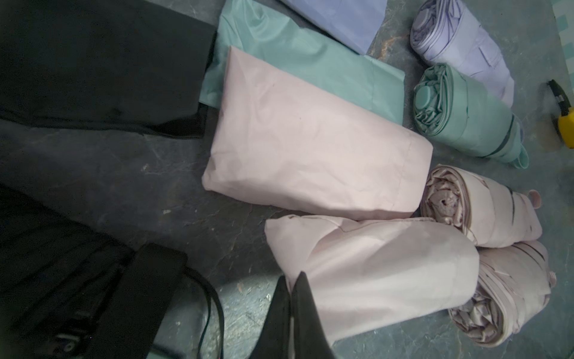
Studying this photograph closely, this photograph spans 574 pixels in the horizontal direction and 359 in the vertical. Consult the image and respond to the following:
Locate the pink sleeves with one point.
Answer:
(372, 273)

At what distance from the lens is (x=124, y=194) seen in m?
0.116

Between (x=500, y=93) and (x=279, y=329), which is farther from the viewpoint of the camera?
(x=500, y=93)

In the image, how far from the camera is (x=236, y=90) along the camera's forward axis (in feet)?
0.400

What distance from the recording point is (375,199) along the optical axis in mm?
163

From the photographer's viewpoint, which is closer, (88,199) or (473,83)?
(88,199)

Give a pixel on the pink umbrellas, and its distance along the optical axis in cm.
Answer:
(485, 208), 17.2 cm

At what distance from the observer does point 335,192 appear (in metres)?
0.151

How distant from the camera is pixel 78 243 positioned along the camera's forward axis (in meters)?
0.088

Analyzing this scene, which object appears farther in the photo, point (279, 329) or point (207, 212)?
point (207, 212)

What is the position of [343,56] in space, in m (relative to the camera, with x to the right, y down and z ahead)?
(0.047, -0.096, 0.175)

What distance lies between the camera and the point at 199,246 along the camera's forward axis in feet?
0.417

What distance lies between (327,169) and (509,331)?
187 millimetres

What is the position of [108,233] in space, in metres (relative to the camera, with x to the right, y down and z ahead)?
(-0.101, 0.031, 0.111)

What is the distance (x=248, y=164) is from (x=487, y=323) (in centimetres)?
22.3

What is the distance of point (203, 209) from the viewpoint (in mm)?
130

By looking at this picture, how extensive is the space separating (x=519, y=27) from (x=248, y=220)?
54.6 centimetres

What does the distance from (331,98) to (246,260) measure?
0.405 ft

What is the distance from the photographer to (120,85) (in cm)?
10.0
